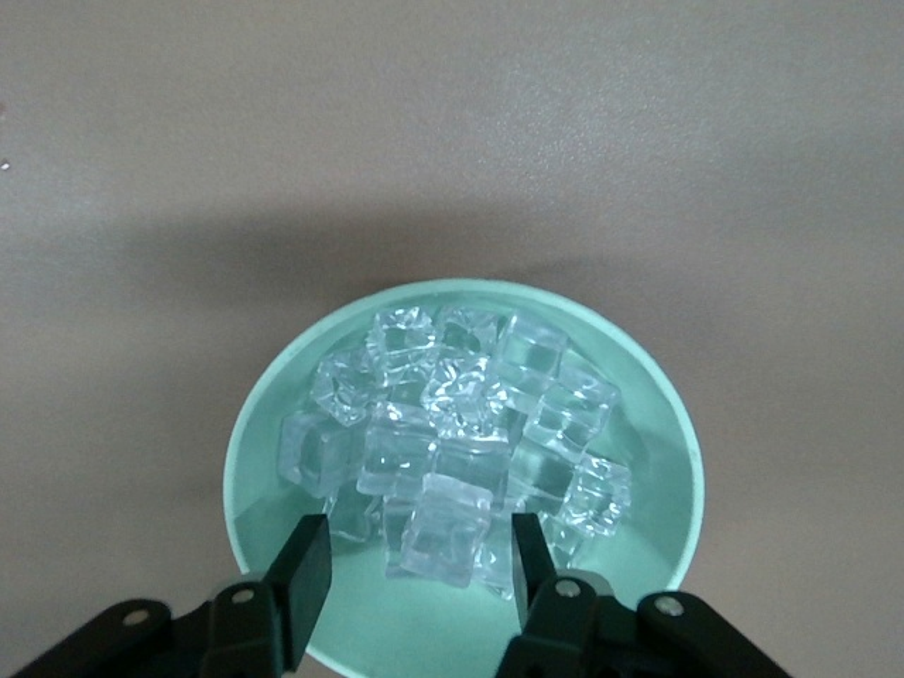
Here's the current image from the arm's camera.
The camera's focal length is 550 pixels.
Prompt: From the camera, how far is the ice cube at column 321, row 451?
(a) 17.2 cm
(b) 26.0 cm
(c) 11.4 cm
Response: a

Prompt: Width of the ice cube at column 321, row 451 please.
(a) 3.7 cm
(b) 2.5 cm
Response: b

